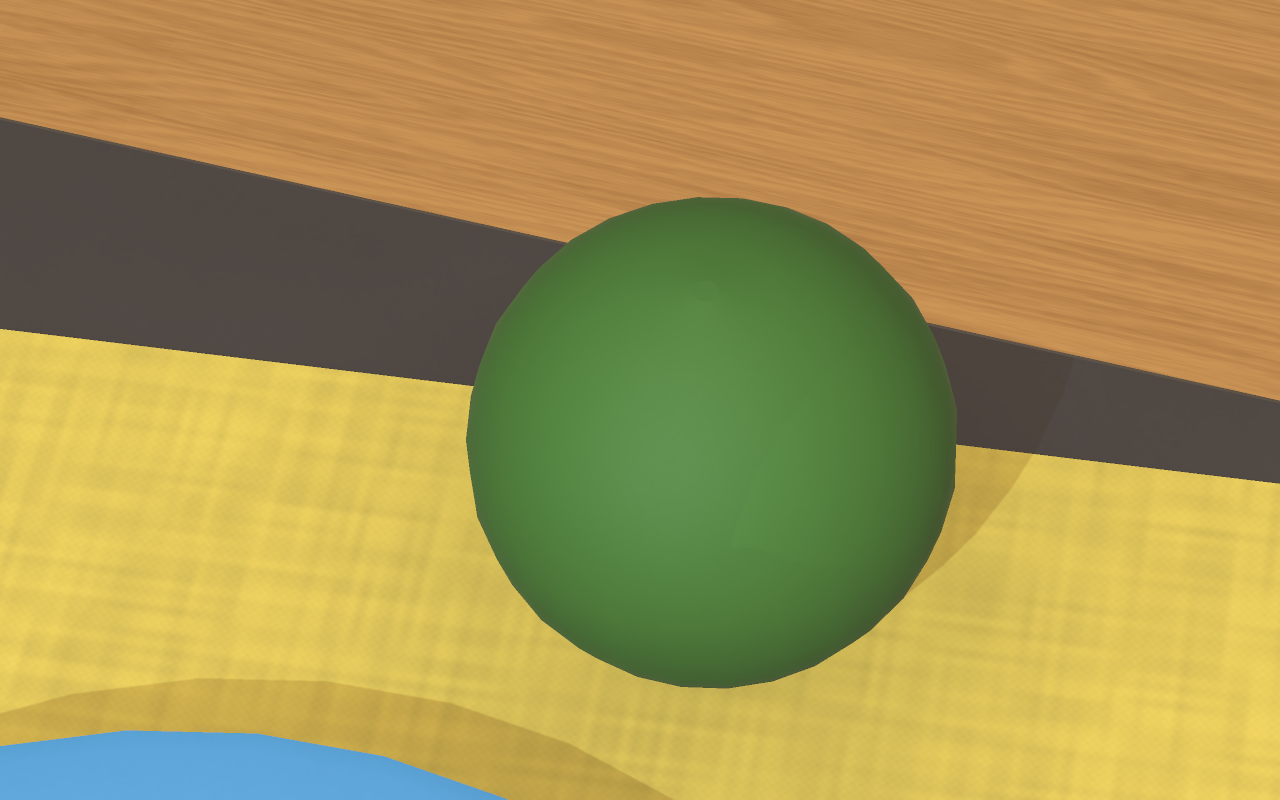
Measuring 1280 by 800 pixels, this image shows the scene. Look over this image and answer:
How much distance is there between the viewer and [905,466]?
0.56 m

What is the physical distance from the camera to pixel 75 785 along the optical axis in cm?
57.7

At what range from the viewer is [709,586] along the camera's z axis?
556 mm

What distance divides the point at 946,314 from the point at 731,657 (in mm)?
1233

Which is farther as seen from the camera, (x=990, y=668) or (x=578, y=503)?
(x=990, y=668)

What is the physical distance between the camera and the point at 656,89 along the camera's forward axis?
1.87 metres

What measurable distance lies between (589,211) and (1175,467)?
1220 millimetres

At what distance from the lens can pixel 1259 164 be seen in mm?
1833

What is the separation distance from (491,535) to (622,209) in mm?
1260

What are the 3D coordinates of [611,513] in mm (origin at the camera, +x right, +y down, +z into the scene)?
(-4, 15, 555)

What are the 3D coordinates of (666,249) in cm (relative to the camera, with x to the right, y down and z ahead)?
(0.3, -2.0, 56.3)

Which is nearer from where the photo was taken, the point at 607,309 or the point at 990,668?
the point at 607,309

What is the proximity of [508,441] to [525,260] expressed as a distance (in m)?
0.09

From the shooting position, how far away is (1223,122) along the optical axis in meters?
1.85

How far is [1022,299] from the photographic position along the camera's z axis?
179.5 centimetres

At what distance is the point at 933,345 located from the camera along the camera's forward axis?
1.891 ft

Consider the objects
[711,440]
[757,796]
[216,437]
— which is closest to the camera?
[711,440]
